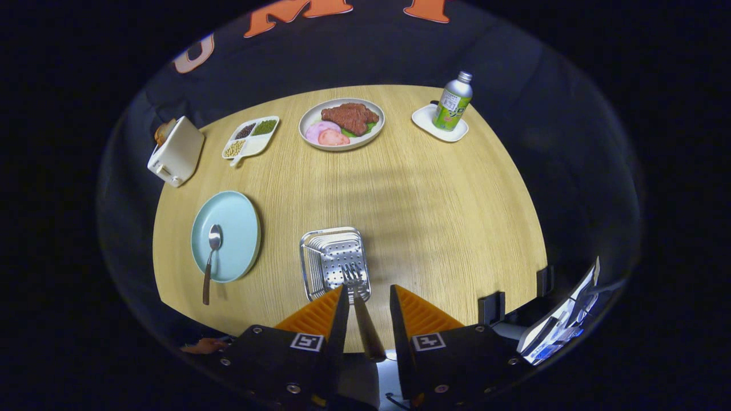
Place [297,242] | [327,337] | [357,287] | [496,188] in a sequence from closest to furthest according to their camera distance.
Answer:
[327,337] < [357,287] < [297,242] < [496,188]

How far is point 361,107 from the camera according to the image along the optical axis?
0.406 meters

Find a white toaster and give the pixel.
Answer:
[176, 150]

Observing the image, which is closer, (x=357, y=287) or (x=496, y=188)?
(x=357, y=287)

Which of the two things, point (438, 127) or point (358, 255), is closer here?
point (358, 255)

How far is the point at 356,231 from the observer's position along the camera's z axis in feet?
1.009

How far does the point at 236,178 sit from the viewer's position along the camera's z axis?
37.1cm

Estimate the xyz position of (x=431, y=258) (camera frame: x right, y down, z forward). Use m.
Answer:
(0.106, 0.090, 0.304)

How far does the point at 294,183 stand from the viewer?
14.21 inches

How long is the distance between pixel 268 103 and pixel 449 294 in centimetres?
85.3

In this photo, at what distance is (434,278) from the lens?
29.2 centimetres

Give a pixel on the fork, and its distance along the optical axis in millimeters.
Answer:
[354,279], 282 millimeters

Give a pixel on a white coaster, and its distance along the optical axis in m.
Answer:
[452, 136], 0.398 m

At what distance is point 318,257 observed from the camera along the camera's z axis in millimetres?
292

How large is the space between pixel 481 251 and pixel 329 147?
383 mm

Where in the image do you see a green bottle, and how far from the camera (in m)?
[452, 102], 0.307 m

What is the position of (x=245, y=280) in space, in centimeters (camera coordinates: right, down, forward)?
(-24.9, 15.4, 28.9)

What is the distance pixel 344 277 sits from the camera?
11.10 inches

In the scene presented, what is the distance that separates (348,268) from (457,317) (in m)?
0.229

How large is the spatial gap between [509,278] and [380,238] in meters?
0.289

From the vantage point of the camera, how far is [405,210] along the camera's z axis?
0.335 metres

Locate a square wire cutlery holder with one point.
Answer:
[331, 252]

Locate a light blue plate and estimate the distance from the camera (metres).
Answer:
(237, 220), 0.321 metres
